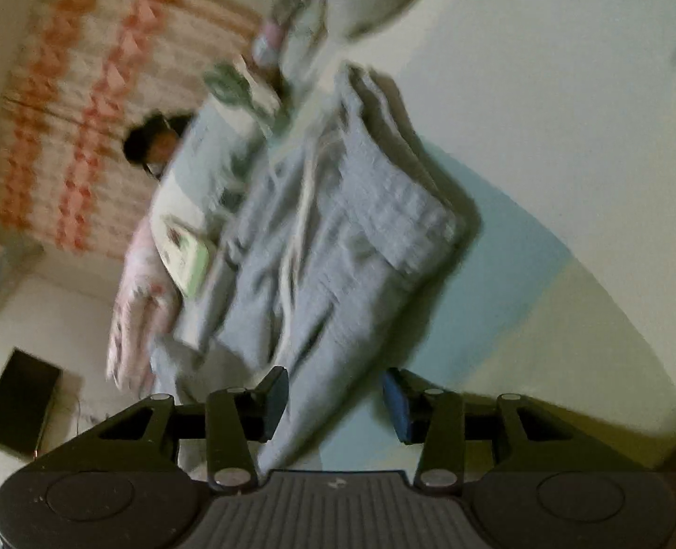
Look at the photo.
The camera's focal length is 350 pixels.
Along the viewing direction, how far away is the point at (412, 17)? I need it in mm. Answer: 287 mm
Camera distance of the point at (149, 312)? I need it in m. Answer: 1.196 m
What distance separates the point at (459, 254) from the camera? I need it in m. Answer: 0.145 m
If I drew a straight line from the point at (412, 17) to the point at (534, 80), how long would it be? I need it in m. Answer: 0.242 m
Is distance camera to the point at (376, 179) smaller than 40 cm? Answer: yes
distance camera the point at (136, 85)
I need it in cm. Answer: 192.2 cm
